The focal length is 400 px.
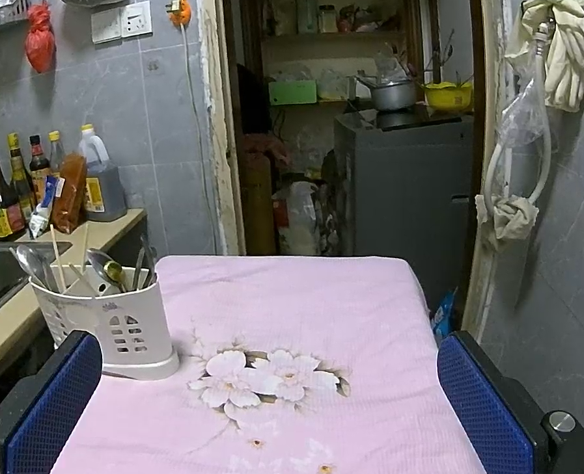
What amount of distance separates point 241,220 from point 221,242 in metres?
0.085

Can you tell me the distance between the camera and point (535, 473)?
57 millimetres

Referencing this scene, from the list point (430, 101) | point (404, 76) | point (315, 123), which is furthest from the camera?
point (315, 123)

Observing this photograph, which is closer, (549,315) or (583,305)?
(583,305)

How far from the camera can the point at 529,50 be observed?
2.281 ft

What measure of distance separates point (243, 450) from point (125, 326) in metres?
0.193

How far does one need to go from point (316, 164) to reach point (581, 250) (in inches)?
62.57

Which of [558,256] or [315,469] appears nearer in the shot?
[315,469]

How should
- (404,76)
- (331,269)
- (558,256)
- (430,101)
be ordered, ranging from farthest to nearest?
(404,76)
(430,101)
(558,256)
(331,269)

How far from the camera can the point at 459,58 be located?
1249 millimetres

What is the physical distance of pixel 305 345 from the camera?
0.513m

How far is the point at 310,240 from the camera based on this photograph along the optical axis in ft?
6.590

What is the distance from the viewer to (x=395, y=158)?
1300 millimetres

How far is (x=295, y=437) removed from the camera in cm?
36.8

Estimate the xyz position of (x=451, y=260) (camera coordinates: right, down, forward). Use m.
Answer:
(0.619, 0.094, 1.465)

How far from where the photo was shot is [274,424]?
0.384 m

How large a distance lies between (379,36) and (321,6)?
0.366 m

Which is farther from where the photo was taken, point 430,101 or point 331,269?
point 430,101

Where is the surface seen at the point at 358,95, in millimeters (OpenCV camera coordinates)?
(361, -751, 2021)

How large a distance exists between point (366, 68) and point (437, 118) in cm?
94.6

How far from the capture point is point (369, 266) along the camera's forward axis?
0.695 metres

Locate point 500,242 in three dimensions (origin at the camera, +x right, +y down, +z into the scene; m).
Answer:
(0.523, 0.019, 0.907)

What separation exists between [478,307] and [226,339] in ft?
2.873
